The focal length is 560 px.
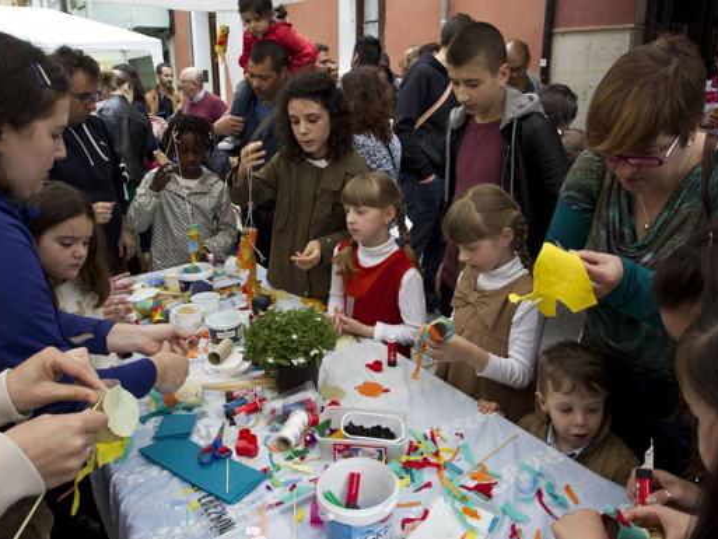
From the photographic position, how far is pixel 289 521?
4.01 ft

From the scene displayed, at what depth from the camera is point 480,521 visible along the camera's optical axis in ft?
3.96

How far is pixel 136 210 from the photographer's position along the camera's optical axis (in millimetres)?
3163

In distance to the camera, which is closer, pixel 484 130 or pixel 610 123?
pixel 610 123

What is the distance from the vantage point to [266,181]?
2727mm

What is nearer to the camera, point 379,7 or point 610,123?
point 610,123

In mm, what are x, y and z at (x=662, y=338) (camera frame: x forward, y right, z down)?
(1484, 800, 180)

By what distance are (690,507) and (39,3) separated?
24.7 meters

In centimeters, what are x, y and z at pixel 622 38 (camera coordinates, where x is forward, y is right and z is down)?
(652, 305, -268)

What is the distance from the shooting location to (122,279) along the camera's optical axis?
2705 mm

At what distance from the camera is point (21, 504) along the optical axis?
3.82ft

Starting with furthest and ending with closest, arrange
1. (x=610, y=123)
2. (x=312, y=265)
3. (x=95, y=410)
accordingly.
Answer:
1. (x=312, y=265)
2. (x=610, y=123)
3. (x=95, y=410)

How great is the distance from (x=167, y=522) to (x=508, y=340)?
118cm

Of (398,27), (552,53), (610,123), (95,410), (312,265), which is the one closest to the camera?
(95,410)

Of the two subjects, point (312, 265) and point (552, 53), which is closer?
point (312, 265)

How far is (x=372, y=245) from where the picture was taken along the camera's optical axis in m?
2.28

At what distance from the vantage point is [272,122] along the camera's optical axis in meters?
3.11

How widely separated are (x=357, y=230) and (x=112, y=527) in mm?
1302

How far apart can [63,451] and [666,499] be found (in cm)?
121

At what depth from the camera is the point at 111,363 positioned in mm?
1895

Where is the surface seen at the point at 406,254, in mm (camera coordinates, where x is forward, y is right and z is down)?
(2281, 193, -63)

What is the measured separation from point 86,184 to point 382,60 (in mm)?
3992

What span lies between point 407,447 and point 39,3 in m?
24.2
